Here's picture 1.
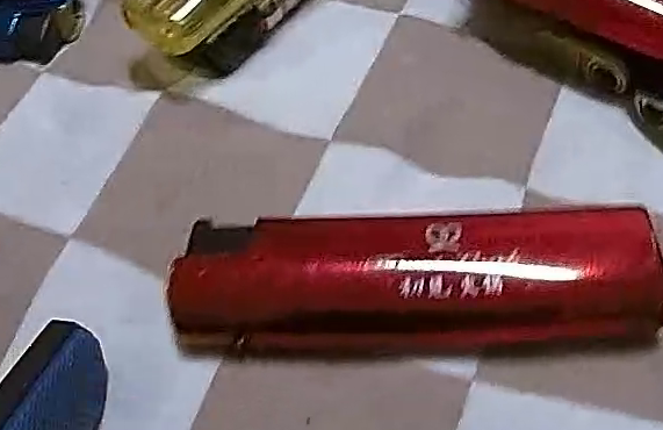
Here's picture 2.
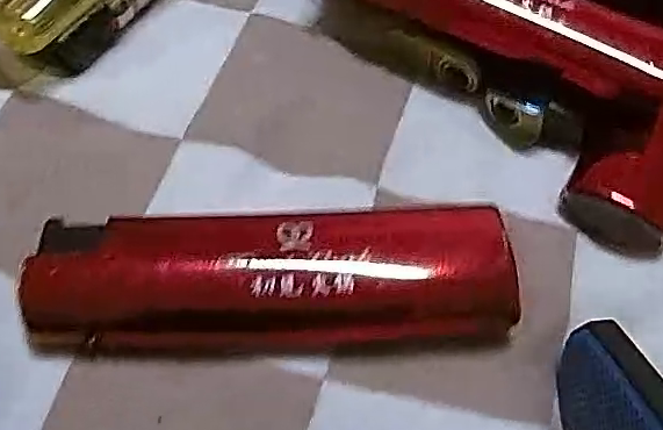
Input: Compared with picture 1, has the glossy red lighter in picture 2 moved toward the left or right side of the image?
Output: left
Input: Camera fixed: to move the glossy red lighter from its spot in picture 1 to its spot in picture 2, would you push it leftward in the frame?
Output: yes
